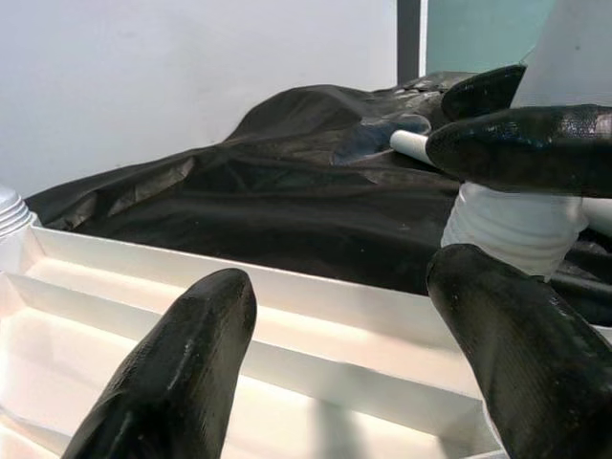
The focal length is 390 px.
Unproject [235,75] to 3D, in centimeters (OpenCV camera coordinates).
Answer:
(-11.8, -23.9, 60.2)

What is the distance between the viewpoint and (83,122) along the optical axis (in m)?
0.49

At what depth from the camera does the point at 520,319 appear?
0.219ft

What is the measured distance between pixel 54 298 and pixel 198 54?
17.04 inches

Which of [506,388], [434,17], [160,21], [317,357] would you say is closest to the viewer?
[506,388]

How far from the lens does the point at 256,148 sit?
0.43 metres

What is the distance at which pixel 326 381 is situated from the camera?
0.588ft

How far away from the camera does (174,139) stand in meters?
0.58

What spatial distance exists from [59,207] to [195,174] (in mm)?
136

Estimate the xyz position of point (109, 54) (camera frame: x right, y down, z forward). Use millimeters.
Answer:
(-259, -223, 490)

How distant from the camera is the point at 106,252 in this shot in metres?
0.28

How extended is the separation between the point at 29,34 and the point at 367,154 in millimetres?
409

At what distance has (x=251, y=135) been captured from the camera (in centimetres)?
52.1

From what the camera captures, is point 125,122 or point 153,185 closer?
point 153,185

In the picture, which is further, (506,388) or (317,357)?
(317,357)

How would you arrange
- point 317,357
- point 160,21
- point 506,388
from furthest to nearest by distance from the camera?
point 160,21
point 317,357
point 506,388

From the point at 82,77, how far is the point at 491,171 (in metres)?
0.52

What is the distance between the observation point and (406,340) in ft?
0.67

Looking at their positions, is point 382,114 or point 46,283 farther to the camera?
point 382,114

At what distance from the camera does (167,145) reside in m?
0.57

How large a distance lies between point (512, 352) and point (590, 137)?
7.7 centimetres

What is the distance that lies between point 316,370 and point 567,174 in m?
0.13

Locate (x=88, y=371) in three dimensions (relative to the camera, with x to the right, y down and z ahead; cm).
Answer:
(-12.4, 8.0, 21.2)
